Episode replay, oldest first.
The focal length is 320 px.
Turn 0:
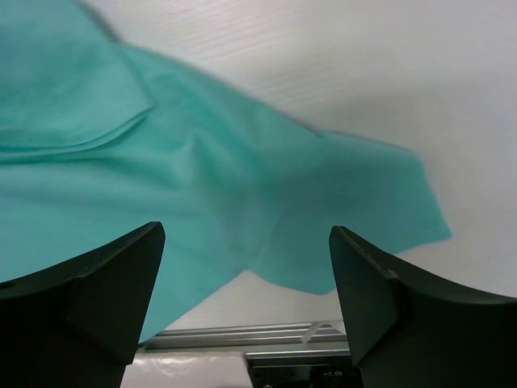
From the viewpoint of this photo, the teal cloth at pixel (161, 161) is 253 millimeters away.
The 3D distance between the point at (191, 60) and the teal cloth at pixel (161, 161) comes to 81 millimeters.
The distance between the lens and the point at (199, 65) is 216 millimeters.
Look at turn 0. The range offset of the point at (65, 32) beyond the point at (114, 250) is 109 millimeters.
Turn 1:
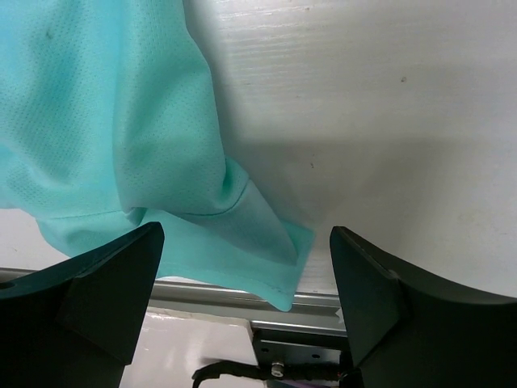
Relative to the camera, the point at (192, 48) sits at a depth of 110 millimeters.
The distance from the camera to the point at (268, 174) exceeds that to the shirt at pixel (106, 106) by 25 millimeters.
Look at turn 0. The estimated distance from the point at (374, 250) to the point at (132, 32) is 207 millimeters.
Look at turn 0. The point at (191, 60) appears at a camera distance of 214 millimeters.
